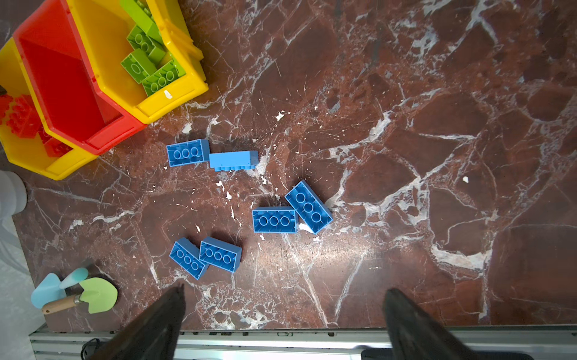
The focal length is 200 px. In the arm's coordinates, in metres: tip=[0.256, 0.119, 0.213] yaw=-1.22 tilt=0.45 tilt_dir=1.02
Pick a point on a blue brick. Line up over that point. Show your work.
Blue brick: at (303, 199)
Where the gripper would land: (318, 204)
Error right in the image ≈ -0.022 m
Error up in the image ≈ 0.005 m
Image right, in the arm's axes = (cos(yaw), sin(yaw)) = (cos(-1.22), sin(-1.22)) = (0.344, -0.939)
Image up, in the arm's axes = (-sin(yaw), cos(yaw)) = (0.939, 0.344)
Move = error right × image right + error up × image up = -0.022 × (0.344, -0.939) + 0.005 × (0.939, 0.344) = (-0.003, 0.022) m
New position = tip + move = (0.256, 0.119) + (-0.003, 0.022) = (0.253, 0.141) m
Distance to move = √((-0.003)² + 0.022²) = 0.022 m
Lined up already (within 0.02 m)? 0.022 ≥ 0.02, so no
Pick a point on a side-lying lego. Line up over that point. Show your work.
Side-lying lego: at (219, 253)
Where the gripper would land: (318, 204)
Error right in the image ≈ -0.152 m
Error up in the image ≈ -0.082 m
Image right, in the arm's axes = (cos(yaw), sin(yaw)) = (cos(-1.22), sin(-1.22)) = (0.344, -0.939)
Image up, in the arm's axes = (-sin(yaw), cos(yaw)) = (0.939, 0.344)
Move = error right × image right + error up × image up = -0.152 × (0.344, -0.939) + (-0.082) × (0.939, 0.344) = (-0.129, 0.115) m
New position = tip + move = (0.256, 0.119) + (-0.129, 0.115) = (0.127, 0.234) m
Distance to move = √((-0.129)² + 0.115²) = 0.173 m
Lined up already (within 0.02 m)? 0.173 ≥ 0.02, so no
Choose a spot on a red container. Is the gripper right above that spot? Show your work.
Red container: at (83, 116)
Where the gripper would land: (318, 204)
Error right in the image ≈ -0.395 m
Error up in the image ≈ 0.123 m
Image right, in the arm's axes = (cos(yaw), sin(yaw)) = (cos(-1.22), sin(-1.22)) = (0.344, -0.939)
Image up, in the arm's axes = (-sin(yaw), cos(yaw)) = (0.939, 0.344)
Move = error right × image right + error up × image up = -0.395 × (0.344, -0.939) + 0.123 × (0.939, 0.344) = (-0.020, 0.413) m
New position = tip + move = (0.256, 0.119) + (-0.020, 0.413) = (0.236, 0.532) m
Distance to move = √((-0.020)² + 0.413²) = 0.413 m
Lined up (within 0.02 m)? 0.413 ≥ 0.02, so no
